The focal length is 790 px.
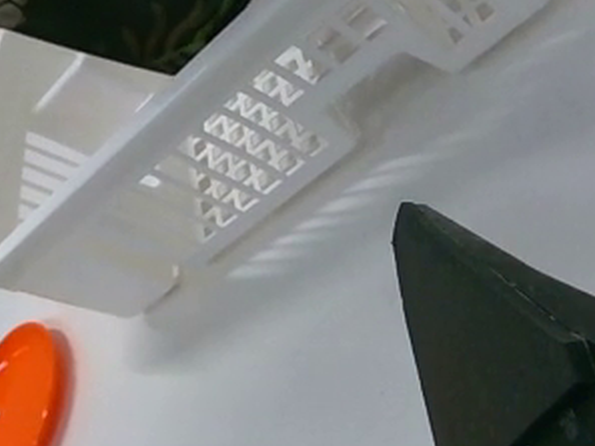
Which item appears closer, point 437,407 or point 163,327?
point 437,407

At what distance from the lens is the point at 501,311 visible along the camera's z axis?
0.339 feet

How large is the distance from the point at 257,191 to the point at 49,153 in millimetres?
222

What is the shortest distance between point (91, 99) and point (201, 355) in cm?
23.8

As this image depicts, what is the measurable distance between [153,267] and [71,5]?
8.36 inches

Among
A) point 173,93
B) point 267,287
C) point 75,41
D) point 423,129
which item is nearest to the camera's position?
point 173,93

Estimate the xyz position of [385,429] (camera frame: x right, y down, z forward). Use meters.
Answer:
(0.042, 0.101, 0.414)

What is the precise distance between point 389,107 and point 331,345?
0.493 ft

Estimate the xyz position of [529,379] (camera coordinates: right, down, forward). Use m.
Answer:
(0.026, 0.017, 0.097)

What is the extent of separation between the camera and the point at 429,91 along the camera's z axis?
1.568ft

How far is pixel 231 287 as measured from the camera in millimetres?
543

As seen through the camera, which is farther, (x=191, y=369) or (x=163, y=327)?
(x=163, y=327)

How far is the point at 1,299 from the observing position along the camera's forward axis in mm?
793

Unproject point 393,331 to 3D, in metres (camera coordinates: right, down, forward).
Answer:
(0.049, 0.055, 0.433)

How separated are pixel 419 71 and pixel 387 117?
0.113ft

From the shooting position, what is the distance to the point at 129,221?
20.17 inches

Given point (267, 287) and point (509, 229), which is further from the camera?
point (267, 287)

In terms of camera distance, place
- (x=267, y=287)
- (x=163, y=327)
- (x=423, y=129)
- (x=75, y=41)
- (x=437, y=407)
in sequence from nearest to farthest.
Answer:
(x=437, y=407) → (x=75, y=41) → (x=423, y=129) → (x=267, y=287) → (x=163, y=327)

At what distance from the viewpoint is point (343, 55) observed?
41.6cm

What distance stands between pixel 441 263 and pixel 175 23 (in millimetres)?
360

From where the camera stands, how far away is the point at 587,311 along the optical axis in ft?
0.329

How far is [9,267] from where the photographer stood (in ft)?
1.592

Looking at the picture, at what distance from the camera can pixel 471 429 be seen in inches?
4.61
